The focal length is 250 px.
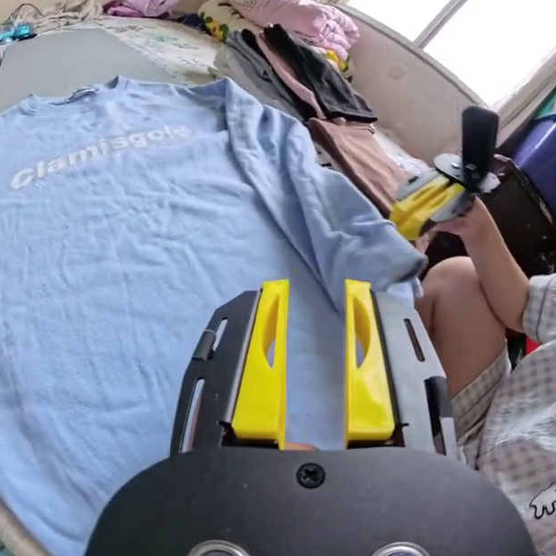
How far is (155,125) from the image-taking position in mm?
320

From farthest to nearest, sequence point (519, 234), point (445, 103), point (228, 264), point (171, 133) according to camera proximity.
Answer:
point (445, 103), point (519, 234), point (171, 133), point (228, 264)

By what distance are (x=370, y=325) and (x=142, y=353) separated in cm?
15.7

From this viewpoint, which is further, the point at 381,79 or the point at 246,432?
the point at 381,79

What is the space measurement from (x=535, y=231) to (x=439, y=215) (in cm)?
100.4

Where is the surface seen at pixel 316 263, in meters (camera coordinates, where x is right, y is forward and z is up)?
(0.043, 0.280, 0.017)

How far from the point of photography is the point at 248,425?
6.3cm

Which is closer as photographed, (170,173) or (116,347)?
(116,347)

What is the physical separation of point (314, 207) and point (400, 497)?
274mm

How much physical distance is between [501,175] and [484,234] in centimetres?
75.6

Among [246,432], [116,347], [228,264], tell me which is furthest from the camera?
[228,264]

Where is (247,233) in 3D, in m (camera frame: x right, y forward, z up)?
(-0.034, 0.276, 0.049)

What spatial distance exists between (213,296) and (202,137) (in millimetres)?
267

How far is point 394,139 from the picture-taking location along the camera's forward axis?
1.21m

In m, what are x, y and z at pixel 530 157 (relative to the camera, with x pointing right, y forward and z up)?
(0.988, 0.602, 0.495)

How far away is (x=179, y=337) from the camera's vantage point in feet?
0.60

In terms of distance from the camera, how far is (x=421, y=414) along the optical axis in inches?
2.27

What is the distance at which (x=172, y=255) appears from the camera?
0.22 m

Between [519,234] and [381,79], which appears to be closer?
[519,234]

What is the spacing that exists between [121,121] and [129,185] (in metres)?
0.16

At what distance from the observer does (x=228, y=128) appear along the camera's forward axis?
36.7cm

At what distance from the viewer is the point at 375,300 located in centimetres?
10.0

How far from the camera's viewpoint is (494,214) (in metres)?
0.75
